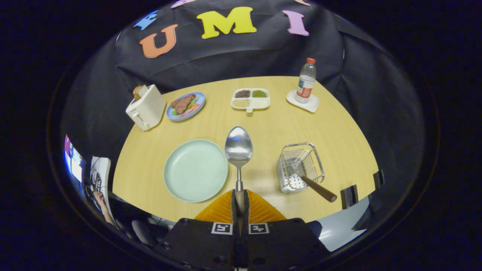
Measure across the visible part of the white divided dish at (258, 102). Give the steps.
Physical size: about 16.4 cm
Edge pixels: (231, 100), (270, 100)
Size in pixels = 270 - 231 = 39 px
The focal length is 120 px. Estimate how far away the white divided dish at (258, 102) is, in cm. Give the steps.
Depth = focal length * physical size / size in pixels = 120 * 16.4 / 39 = 50.5 cm
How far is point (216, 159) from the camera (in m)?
0.330
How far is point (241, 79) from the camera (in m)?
0.662
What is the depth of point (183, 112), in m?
0.486
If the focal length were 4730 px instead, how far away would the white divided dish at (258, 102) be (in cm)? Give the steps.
Depth = focal length * physical size / size in pixels = 4730 * 16.4 / 39 = 1989.0 cm
